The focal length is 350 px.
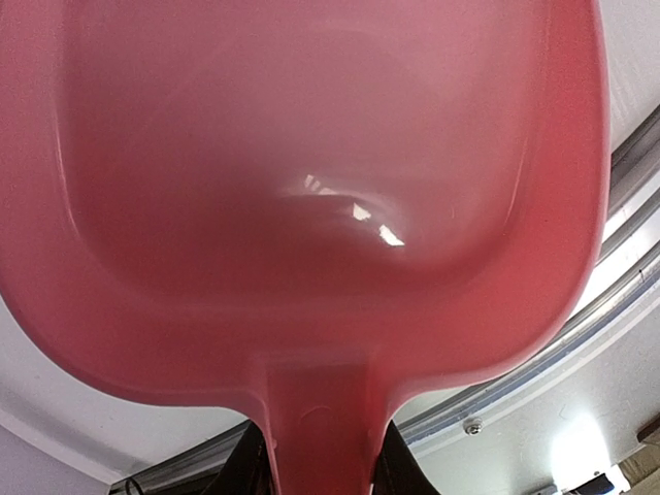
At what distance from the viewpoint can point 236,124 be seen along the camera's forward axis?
74 mm

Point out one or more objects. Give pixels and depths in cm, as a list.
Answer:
- dustpan (330, 186): 8.0 cm

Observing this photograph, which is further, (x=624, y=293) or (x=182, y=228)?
(x=624, y=293)

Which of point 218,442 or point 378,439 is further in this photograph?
point 218,442

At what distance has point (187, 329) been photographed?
0.078m

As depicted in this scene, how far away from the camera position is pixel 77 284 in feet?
0.222

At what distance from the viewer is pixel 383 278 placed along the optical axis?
0.284 feet

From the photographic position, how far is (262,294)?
0.274 ft

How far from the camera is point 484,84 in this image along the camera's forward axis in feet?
0.253

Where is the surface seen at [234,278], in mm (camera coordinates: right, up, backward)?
(-21, -9, -83)

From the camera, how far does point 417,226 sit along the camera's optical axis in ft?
0.281

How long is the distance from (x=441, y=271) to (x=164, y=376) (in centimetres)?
7.2

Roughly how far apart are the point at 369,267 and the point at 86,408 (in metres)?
0.254

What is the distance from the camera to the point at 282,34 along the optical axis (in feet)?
0.228

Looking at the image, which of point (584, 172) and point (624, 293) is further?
point (624, 293)

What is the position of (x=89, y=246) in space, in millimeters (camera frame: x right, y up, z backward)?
(-58, -1, -75)
